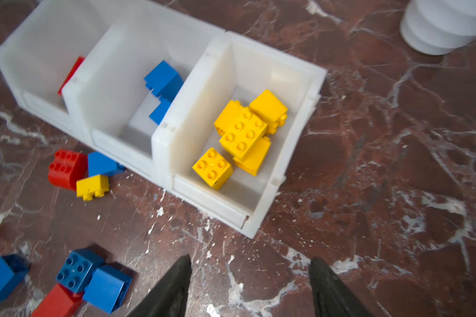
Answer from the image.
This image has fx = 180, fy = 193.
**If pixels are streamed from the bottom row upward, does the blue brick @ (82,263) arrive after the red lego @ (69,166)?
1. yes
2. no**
2

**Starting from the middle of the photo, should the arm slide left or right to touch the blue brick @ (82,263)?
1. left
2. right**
1

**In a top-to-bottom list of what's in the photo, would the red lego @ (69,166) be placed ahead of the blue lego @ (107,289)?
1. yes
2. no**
1

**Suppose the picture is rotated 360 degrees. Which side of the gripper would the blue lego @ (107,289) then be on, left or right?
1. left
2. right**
1

